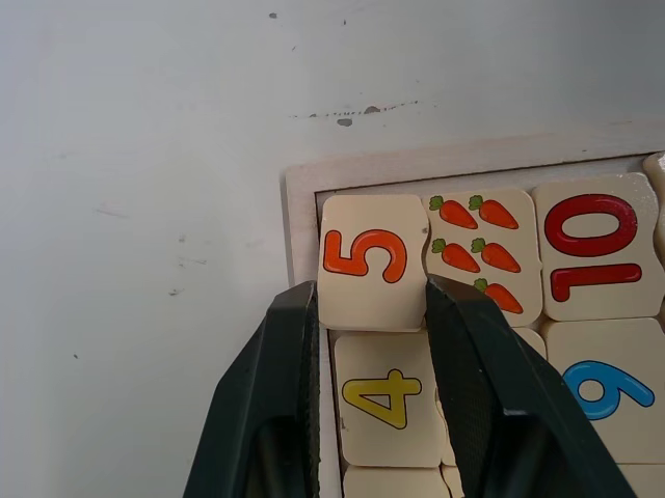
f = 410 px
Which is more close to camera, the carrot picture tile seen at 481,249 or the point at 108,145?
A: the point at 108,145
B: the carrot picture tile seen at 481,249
B

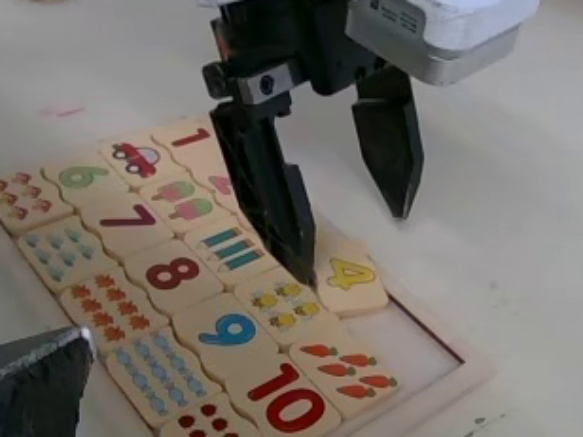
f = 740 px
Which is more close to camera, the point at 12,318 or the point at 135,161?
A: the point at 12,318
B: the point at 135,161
A

